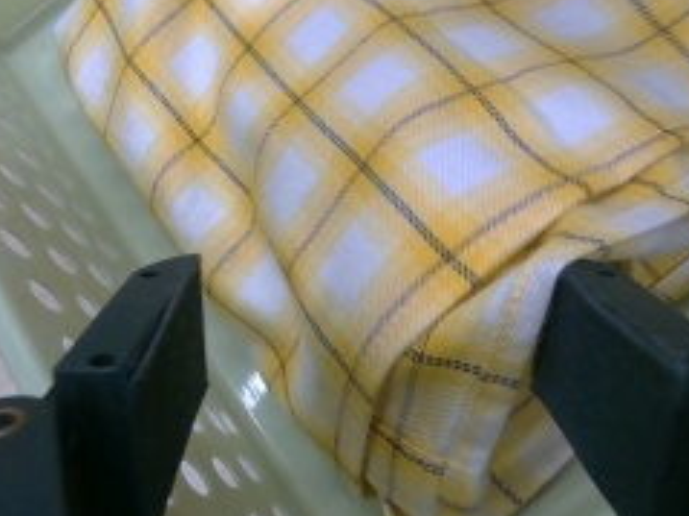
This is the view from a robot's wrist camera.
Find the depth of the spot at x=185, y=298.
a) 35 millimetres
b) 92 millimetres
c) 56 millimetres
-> b)
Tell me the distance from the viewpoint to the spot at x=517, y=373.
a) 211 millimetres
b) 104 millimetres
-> b)
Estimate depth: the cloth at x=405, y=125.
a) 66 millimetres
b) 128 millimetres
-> b)
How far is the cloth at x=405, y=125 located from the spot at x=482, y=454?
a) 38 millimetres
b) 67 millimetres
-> b)
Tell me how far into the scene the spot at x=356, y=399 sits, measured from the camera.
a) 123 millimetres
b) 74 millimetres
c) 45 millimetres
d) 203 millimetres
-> a)
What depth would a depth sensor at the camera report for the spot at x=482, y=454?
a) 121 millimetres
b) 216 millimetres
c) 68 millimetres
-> a)
